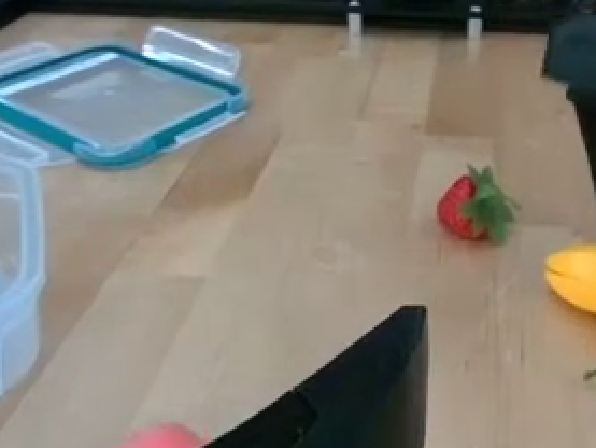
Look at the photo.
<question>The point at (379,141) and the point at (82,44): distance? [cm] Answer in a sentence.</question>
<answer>The point at (379,141) and the point at (82,44) sit about 30.5 cm from each other.</answer>
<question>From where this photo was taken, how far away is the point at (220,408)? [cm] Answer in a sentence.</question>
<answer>The camera's distance to the point at (220,408) comes out to 28.6 cm.</answer>
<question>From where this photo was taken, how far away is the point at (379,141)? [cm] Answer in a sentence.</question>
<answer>In camera coordinates, the point at (379,141) has a depth of 45.8 cm.</answer>
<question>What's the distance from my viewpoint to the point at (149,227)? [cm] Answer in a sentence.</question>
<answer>As far as I can tell, the point at (149,227) is 39.8 cm from the camera.</answer>
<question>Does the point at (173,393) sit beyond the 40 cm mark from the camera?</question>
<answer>nope</answer>
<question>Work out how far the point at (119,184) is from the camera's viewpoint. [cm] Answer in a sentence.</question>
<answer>The camera's distance to the point at (119,184) comes out to 43.8 cm.</answer>
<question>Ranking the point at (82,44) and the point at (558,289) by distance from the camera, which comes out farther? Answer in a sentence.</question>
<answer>Out of the point at (82,44) and the point at (558,289), the one further from the camera is the point at (82,44).</answer>
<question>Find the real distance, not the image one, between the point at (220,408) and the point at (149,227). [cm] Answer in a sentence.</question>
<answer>The 3D distance between the point at (220,408) and the point at (149,227) comes to 14.0 cm.</answer>
